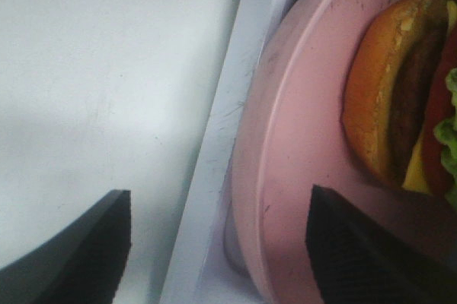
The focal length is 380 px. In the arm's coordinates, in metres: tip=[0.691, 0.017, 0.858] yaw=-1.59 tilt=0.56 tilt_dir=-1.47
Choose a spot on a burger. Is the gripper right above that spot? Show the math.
Burger: pixel (403, 94)
Going straight down, the gripper lands at: (113, 125)
Gap right in the image ≈ 0.134 m
Gap up in the image ≈ 0.019 m
Image right, in the arm's axes = (cos(yaw), sin(yaw)) = (cos(-1.59), sin(-1.59)) = (-0.019, -1.000)
Image up, in the arm's axes = (-sin(yaw), cos(yaw)) = (1.000, -0.019)
Move = gap right × image right + gap up × image up = 0.134 × (-0.019, -1.000) + 0.019 × (1.000, -0.019) = (0.016, -0.134) m
Target = tip + move = (0.691, 0.017) + (0.016, -0.134) = (0.707, -0.117) m
Distance to move = √(0.016² + (-0.134)²) = 0.135 m
Lined up (within 0.02 m)? 0.135 ≥ 0.02, so no
